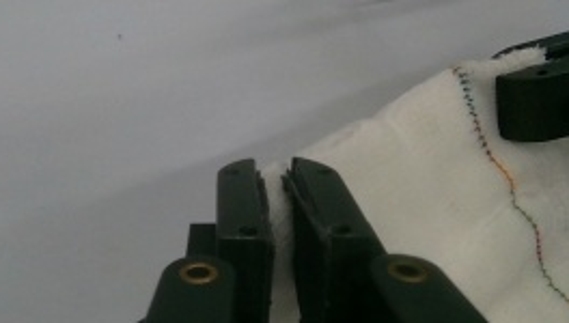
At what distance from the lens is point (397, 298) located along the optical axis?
0.064m

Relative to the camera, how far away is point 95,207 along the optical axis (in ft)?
0.463

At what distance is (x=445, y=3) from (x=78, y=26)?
22.1cm

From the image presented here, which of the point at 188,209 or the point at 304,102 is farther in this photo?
the point at 304,102

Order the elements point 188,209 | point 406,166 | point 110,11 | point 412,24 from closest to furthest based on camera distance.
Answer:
1. point 406,166
2. point 188,209
3. point 110,11
4. point 412,24

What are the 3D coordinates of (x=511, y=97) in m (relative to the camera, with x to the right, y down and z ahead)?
(0.060, -0.017, 0.135)

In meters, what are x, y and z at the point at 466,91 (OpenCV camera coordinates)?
(0.051, -0.020, 0.140)

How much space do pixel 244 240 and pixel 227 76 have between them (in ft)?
0.440

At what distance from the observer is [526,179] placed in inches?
5.59

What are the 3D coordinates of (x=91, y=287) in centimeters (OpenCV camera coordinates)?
(-5.5, 3.6, 12.6)

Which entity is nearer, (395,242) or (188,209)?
(395,242)

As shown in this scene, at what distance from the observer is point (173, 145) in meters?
0.166

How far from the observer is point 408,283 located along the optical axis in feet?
0.219

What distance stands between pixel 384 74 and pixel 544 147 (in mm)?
98

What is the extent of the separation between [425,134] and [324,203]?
0.173 ft

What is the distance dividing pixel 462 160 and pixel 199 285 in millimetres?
90

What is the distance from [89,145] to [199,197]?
0.042m

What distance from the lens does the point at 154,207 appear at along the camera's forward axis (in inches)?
5.84

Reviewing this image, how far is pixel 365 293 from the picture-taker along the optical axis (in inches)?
2.86

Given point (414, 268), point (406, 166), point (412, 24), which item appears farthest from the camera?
point (412, 24)

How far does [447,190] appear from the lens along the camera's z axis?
12.6 cm

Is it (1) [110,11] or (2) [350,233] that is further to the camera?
(1) [110,11]

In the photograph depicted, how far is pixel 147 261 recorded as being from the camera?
0.447 ft
